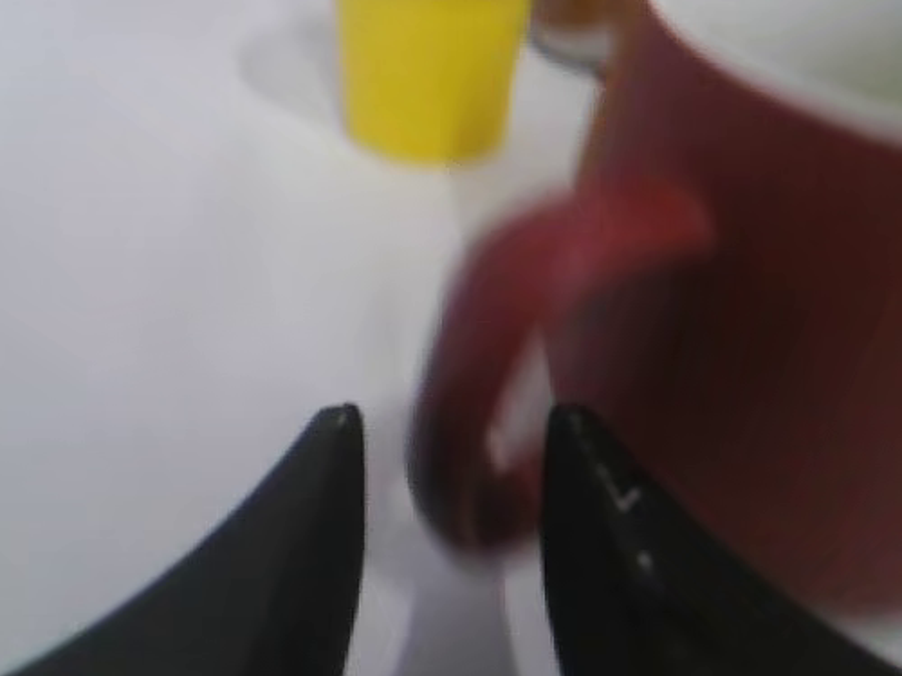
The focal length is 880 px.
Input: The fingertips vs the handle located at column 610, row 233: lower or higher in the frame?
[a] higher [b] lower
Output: b
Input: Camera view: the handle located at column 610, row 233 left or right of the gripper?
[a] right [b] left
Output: a
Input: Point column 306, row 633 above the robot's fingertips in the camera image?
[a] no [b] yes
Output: a
